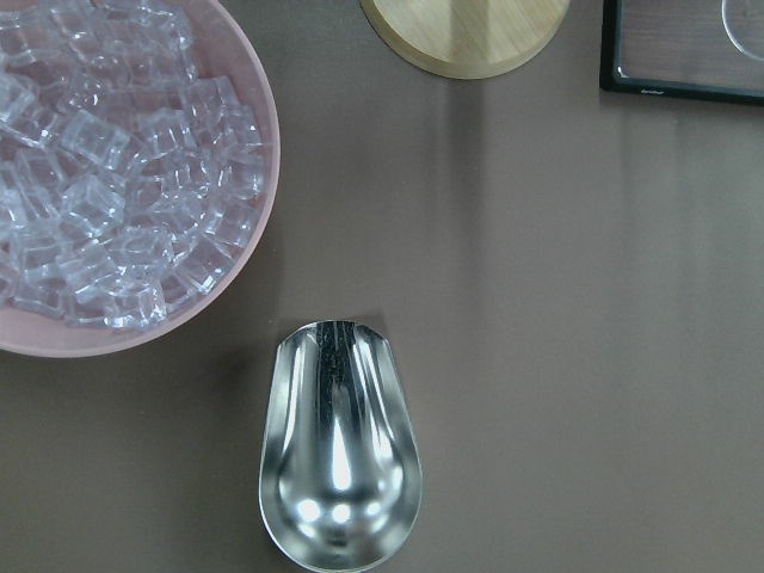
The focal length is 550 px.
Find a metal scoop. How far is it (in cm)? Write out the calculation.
Position in the image: (340, 470)
Opposite edges: (263, 446), (416, 446)
Span in the image = 416 - 263 = 153 px
Real span: about 9.3 cm
Distance from the camera = focal length * real span / span in the image = 550 * 9.3 / 153 = 33.4 cm
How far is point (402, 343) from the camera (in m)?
0.37
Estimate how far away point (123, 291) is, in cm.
28.6
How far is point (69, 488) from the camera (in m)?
0.35
